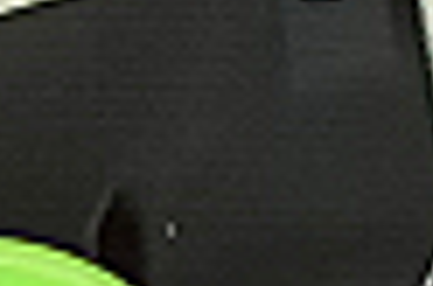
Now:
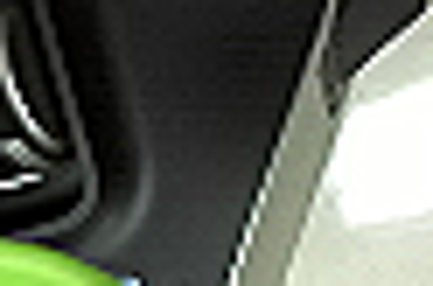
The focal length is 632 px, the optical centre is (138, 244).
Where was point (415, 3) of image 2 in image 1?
out of view
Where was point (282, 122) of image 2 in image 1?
out of view
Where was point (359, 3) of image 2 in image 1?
out of view
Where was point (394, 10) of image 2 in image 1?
out of view
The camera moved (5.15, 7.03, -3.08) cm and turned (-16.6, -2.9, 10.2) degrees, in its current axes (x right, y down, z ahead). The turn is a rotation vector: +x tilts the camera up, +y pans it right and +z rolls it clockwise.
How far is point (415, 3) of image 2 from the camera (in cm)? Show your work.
Match in image 1: out of view, so can't triangulate
Depth by eye ≈ 45.8 cm
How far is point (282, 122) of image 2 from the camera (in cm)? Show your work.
Match in image 1: out of view, so can't triangulate
Depth by eye ≈ 41.3 cm
